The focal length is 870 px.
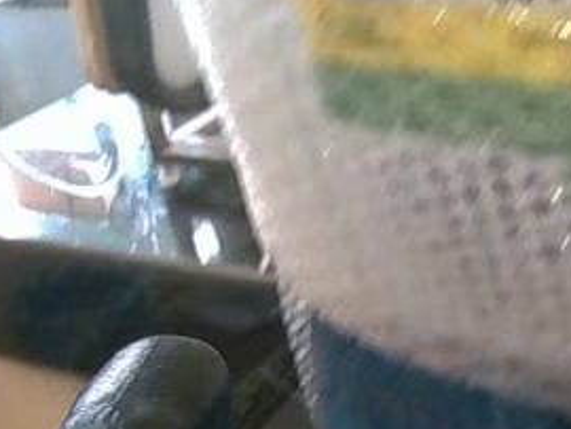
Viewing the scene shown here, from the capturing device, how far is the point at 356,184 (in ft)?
0.630

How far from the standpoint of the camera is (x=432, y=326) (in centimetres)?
20.5

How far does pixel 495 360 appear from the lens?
0.197 m

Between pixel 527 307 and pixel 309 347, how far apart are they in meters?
0.106

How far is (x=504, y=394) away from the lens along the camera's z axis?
207mm

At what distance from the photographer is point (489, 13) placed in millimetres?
147

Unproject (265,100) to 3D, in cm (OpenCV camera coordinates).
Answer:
(-0.4, -2.5, 19.7)

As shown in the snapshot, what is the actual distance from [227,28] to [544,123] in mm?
75

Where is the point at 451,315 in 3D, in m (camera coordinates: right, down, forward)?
(0.039, 0.024, 0.198)

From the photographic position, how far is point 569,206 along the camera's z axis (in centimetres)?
15.8

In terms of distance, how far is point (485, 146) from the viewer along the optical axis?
0.164 metres

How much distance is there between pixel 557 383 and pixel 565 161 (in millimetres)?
62

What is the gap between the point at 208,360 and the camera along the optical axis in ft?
0.314

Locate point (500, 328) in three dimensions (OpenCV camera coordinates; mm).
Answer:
(49, 26, 190)

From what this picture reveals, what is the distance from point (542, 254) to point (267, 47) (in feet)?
0.236

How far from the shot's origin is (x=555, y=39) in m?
0.141

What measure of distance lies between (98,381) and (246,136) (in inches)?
4.98
